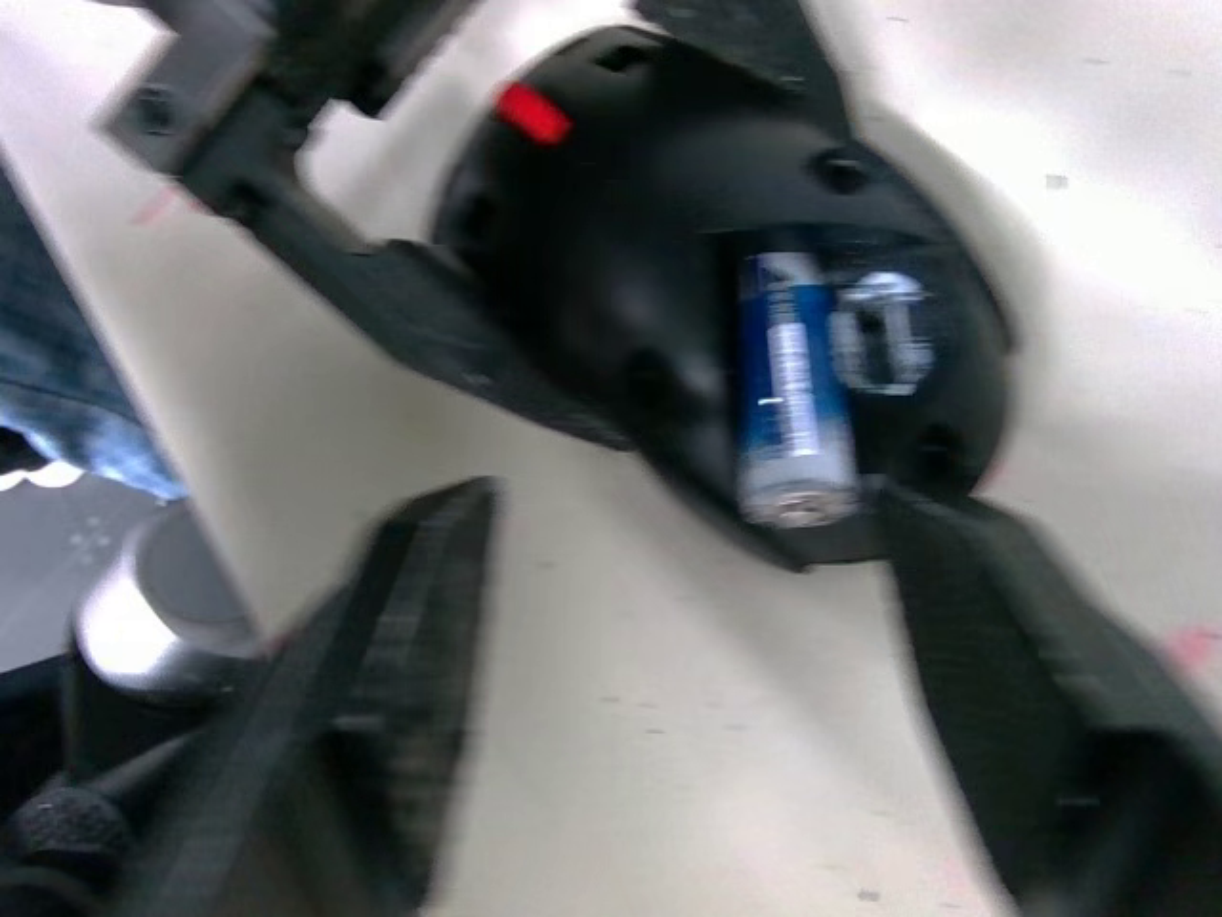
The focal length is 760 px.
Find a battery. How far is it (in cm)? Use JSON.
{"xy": [785, 392], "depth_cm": 10.6}
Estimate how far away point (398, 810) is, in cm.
6.2
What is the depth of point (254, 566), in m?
0.160
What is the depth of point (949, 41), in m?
0.130
